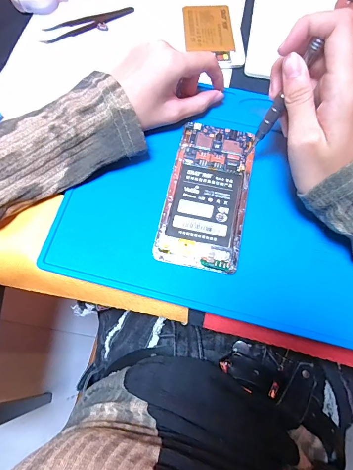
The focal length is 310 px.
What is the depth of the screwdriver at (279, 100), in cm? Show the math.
Opposite edges: (320, 39), (249, 152)
Physical size across the line of sight: about 10.2 cm
Apparent size = sqrt((320 - 249)^2 + (152 - 39)^2) = 133 px
Distance = focal length * physical size / apparent size = 310 * 10.2 / 133 = 23.8 cm
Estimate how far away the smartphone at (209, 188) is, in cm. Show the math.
Opposite edges: (221, 128), (193, 268)
Physical size across the line of sight: about 12.8 cm
Apparent size = sqrt((221 - 193)^2 + (268 - 128)^2) = 143 px
Distance = focal length * physical size / apparent size = 310 * 12.8 / 143 = 27.7 cm
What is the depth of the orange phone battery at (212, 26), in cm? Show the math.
Opposite edges: (184, 29), (232, 29)
Physical size across the line of sight: about 5.5 cm
Apparent size = 232 - 184 = 48 px
Distance = focal length * physical size / apparent size = 310 * 5.5 / 48 = 35.5 cm
